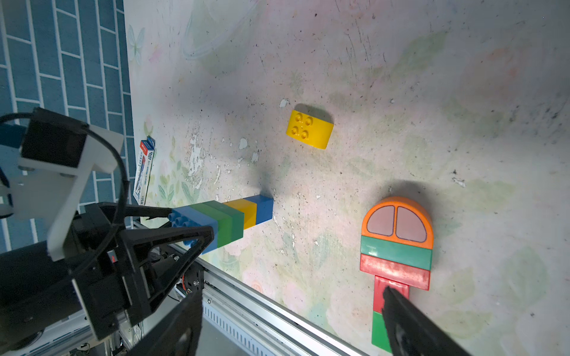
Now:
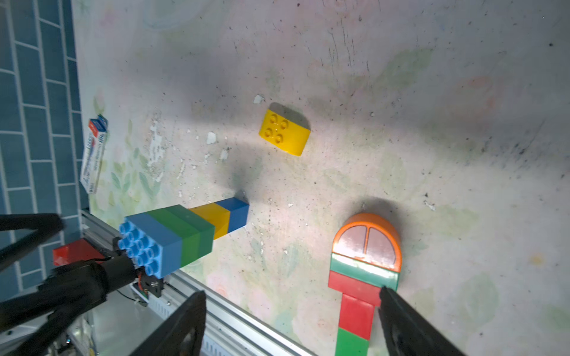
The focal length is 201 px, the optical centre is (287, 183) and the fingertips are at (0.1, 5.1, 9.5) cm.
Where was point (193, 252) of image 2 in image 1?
[227, 235]
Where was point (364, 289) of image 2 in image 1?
[396, 270]
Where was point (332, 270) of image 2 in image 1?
[363, 253]
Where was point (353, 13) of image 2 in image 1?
[367, 13]
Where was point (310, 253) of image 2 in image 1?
[340, 241]
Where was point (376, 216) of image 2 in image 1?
[404, 198]
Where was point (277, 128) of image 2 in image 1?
[302, 125]
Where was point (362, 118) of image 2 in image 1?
[382, 106]
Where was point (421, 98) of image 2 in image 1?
[440, 78]
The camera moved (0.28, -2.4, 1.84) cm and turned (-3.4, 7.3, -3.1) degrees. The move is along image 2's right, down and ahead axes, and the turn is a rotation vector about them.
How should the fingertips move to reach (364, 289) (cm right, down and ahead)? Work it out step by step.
Same point in image 1: (396, 270)
Lens distortion: small
With the camera's turn undone = (396, 270) rotated by (3.4, -7.3, 3.1) degrees = (359, 256)
Shift in y = 256 - 289 = -33 px
Pixels from centre = 256 - 183 = 73 px
Depth = (focal length * move down - pixels from centre * move ahead) / shift = (201 * (-2.4) - 73 * 1.84) / (-33) = (-482.4 - 134.32) / (-33) = -616.72 / (-33) = 18.7 cm
Right of the camera ~ 7.1 cm
Down from the camera ~ 9.2 cm
Offset = (right, down, depth) - fingertips = (7.1, 9.2, 18.7) - (0.1, 5.1, 9.5) = (7.0, 4.1, 9.2) cm
Between the fingers? no
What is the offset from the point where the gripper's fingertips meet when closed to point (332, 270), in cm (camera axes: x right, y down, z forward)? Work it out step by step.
Same point in image 1: (363, 253)
Lens distortion: small
With the camera's turn undone = (363, 253) rotated by (3.4, -7.3, 3.1) degrees = (331, 241)
Shift in y = 241 - 270 = -29 px
Pixels from centre = 241 - 183 = 58 px
Depth = (focal length * move down - pixels from centre * move ahead) / shift = (201 * (-2.4) - 58 * 1.84) / (-29) = (-482.4 - 106.72) / (-29) = -589.12 / (-29) = 20.3 cm
Right of the camera ~ 4.6 cm
Down from the camera ~ 8.1 cm
Offset = (right, down, depth) - fingertips = (4.6, 8.1, 20.3) - (0.1, 5.1, 9.5) = (4.5, 3.0, 10.8) cm
Between the fingers? no
